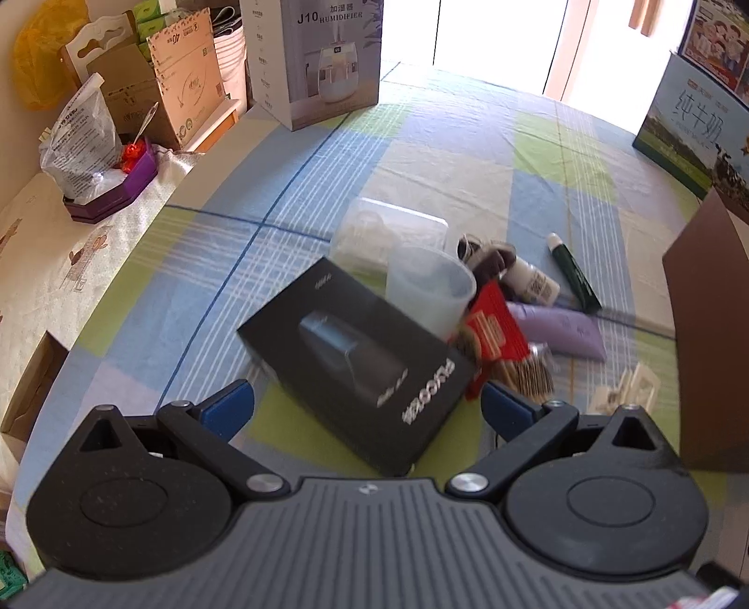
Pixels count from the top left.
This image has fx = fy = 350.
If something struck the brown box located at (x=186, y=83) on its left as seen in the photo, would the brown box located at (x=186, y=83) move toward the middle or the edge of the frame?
the middle

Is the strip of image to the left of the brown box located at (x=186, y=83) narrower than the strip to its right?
yes

